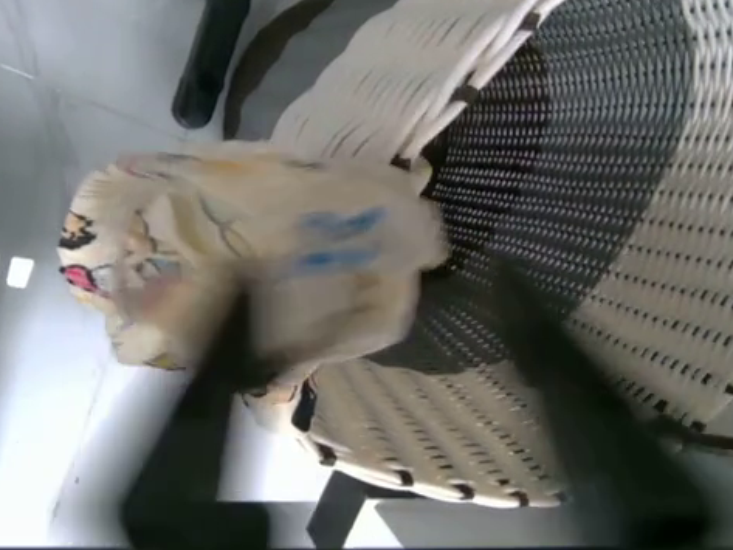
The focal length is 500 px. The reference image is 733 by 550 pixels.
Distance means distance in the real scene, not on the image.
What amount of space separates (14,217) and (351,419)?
43.9cm

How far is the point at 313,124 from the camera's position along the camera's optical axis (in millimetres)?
236

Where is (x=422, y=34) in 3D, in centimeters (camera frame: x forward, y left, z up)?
(21.2, -2.3, 10.1)

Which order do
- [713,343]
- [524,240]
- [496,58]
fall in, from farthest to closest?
[524,240] > [713,343] > [496,58]

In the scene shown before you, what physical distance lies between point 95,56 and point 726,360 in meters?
0.599

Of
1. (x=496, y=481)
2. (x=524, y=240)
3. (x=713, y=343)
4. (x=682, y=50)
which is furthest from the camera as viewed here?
(x=524, y=240)

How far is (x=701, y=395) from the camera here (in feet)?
1.153

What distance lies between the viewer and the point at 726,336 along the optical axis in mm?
374

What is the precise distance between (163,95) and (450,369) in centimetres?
40.6

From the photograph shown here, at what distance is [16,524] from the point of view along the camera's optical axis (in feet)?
1.981

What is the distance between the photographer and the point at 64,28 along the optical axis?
1.488 ft

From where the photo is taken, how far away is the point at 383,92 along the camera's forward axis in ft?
0.666

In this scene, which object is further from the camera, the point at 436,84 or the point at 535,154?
the point at 535,154

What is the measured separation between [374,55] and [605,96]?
40.7 cm

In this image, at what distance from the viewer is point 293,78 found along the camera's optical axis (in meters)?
0.327

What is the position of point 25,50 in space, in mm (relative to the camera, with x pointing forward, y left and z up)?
(444, 318, 210)

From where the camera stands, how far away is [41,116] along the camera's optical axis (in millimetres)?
469

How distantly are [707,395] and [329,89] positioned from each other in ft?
1.057

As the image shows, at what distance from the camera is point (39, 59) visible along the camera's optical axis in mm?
452

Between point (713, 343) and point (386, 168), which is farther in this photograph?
point (713, 343)

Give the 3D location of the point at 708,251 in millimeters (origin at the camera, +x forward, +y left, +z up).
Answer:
(427, -283, 19)

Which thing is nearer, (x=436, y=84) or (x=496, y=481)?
(x=436, y=84)

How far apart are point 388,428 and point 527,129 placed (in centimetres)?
46.4
